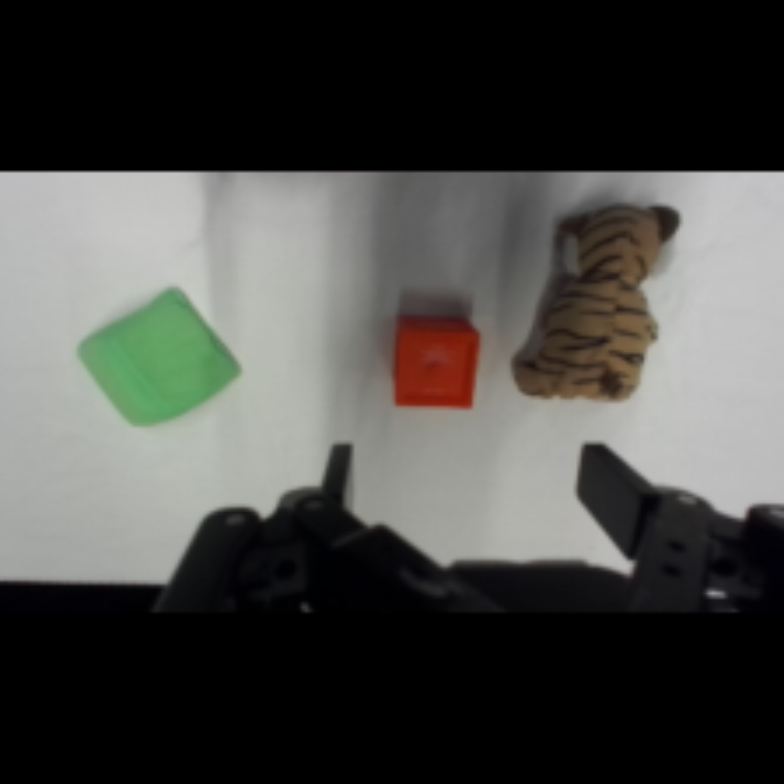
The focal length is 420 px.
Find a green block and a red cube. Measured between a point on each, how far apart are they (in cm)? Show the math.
Green block: at (159, 358), depth ≈ 31.3 cm
Red cube: at (435, 358), depth ≈ 29.2 cm
Gap across the image ≈ 20.2 cm
Depth gap = 31.3 - 29.2 = 2.1 cm
Total distance = √(gap across the image² + depth gap²) = √(20.2² + 2.1²) = 20.3 cm
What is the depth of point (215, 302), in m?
0.331
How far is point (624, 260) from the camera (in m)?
0.268
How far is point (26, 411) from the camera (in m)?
0.362
